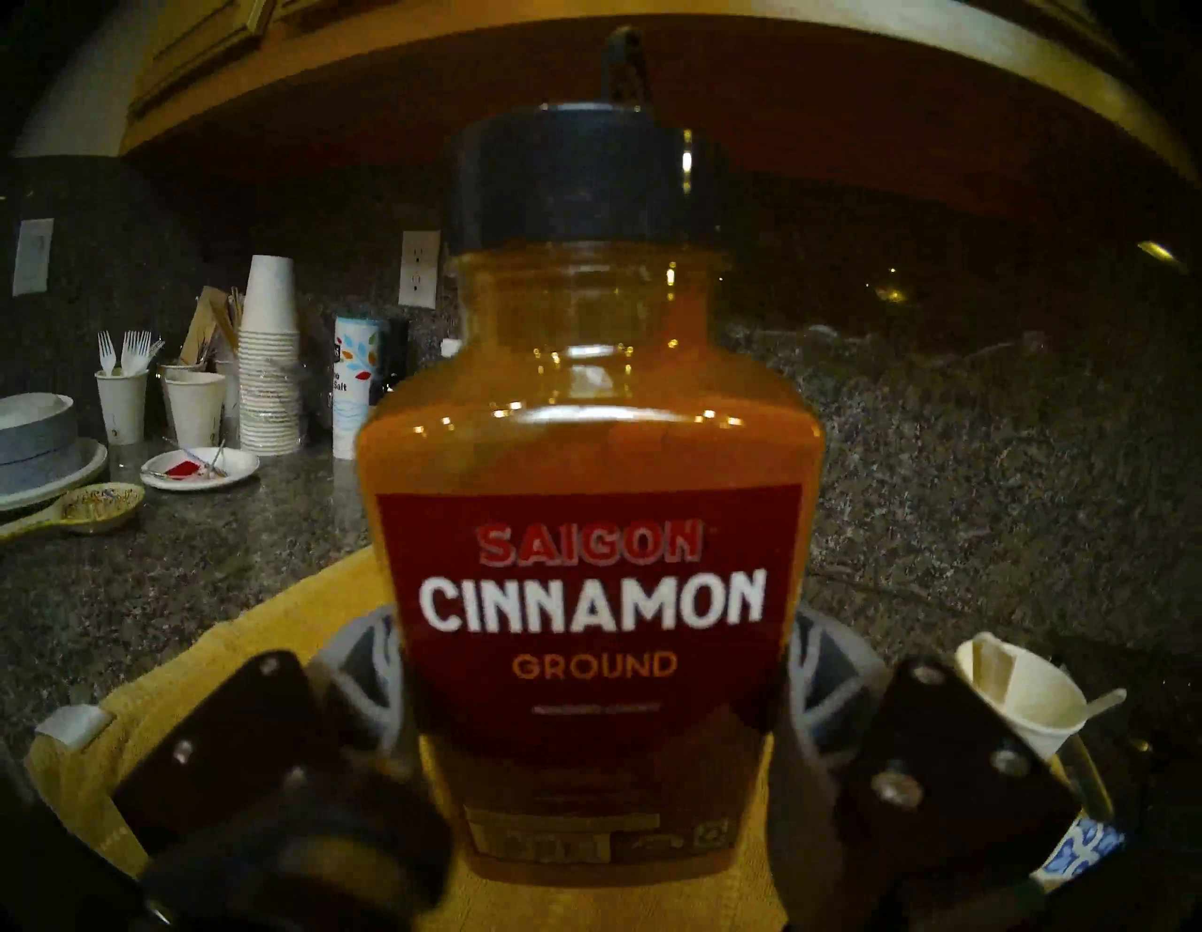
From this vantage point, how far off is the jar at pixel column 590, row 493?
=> 6.7cm
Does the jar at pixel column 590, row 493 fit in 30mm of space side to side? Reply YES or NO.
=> NO
